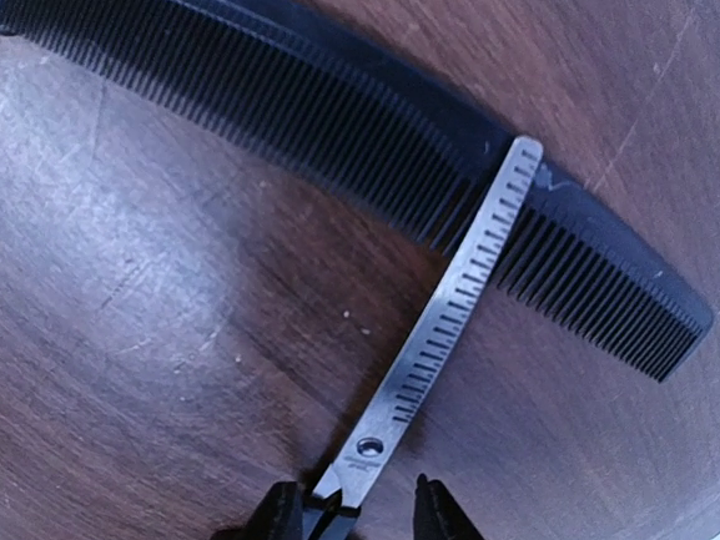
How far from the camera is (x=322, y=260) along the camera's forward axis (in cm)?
7.3

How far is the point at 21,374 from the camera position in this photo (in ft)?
0.260

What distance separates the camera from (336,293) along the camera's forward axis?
76mm

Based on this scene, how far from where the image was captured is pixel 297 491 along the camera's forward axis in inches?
3.59

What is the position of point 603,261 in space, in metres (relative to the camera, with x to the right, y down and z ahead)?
(0.050, -0.002, 0.077)

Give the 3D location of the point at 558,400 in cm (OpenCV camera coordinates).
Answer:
(4.9, 3.2, 9.4)

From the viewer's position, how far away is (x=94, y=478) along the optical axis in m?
0.096

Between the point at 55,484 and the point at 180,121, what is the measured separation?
0.120m

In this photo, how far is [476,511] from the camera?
0.112 m

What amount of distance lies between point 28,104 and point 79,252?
3.0 cm

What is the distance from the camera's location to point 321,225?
70 mm

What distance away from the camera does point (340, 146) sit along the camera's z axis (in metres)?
0.064

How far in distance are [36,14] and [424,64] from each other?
0.217ft

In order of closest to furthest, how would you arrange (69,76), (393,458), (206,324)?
(69,76), (206,324), (393,458)

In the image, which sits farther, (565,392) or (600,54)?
(565,392)

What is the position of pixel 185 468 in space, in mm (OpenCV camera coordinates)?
(-45, 51, 94)

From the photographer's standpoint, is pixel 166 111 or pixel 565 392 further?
pixel 565 392

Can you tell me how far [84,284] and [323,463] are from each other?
0.223 ft

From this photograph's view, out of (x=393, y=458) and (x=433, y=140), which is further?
(x=393, y=458)

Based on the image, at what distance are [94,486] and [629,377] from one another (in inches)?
6.10

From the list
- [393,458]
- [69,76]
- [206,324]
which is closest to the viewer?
[69,76]

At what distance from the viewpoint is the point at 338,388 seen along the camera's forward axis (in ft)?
0.280
